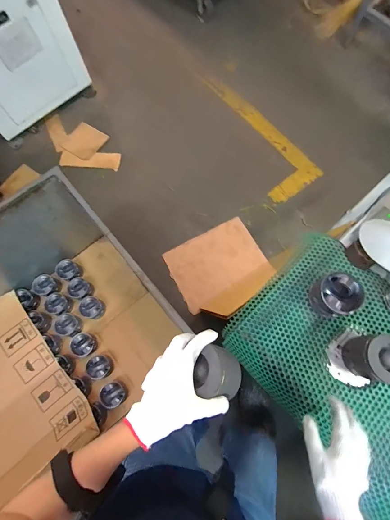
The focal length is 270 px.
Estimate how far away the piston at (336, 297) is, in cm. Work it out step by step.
Opposite edges: (308, 294), (364, 294)
Physical span ≈ 12.4 cm
Span in the image = 364 − 308 = 56 px
Depth = focal length × physical span ÷ span in the image = 270 × 12.4 ÷ 56 = 59.8 cm
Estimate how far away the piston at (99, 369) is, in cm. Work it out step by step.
Opposite edges: (85, 367), (113, 367)
Physical span ≈ 11.4 cm
Span in the image = 113 − 85 = 28 px
Depth = focal length × physical span ÷ span in the image = 270 × 11.4 ÷ 28 = 109.9 cm
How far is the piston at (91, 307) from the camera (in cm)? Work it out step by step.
Opposite edges: (78, 307), (105, 307)
Physical span ≈ 11.9 cm
Span in the image = 105 − 78 = 27 px
Depth = focal length × physical span ÷ span in the image = 270 × 11.9 ÷ 27 = 119.0 cm
